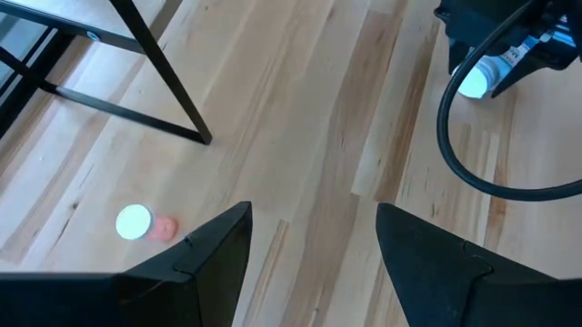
(1) what is distance of the white bottle to the camera
[cm]
Solution: 26.8 centimeters.
(2) narrower than 1 centimeter, the white cap at (134,222)? Write 1 for yes and 0 for no.
Solution: 0
